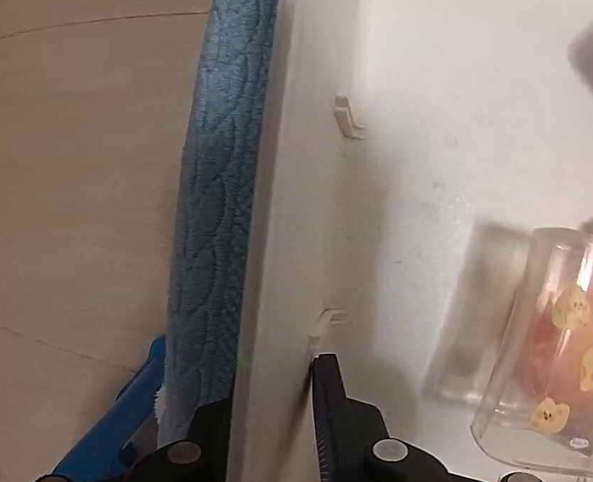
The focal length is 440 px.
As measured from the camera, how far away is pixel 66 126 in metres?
0.946

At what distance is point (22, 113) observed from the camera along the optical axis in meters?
0.958

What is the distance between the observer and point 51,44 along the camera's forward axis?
93.6 cm

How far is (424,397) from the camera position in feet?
0.523

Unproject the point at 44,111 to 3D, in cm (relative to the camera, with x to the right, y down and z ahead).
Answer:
(-64.8, -34.1, 95.0)

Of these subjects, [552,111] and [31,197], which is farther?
[31,197]

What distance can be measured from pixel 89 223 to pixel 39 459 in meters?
0.766

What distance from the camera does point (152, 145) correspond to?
0.922m

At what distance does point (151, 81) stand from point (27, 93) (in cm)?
38.6

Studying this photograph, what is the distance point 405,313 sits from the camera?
159 mm

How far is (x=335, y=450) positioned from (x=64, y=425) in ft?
4.012

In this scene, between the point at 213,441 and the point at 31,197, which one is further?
the point at 31,197

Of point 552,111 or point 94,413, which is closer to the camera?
point 552,111

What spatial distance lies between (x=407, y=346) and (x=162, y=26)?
99.1 cm

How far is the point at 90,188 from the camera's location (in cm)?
94.8

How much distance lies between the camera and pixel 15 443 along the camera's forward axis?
104.4 centimetres

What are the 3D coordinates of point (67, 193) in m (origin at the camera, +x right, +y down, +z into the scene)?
(-0.560, -0.121, 0.957)

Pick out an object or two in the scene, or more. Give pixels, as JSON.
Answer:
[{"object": "cream storage bin", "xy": [277, 180]}]
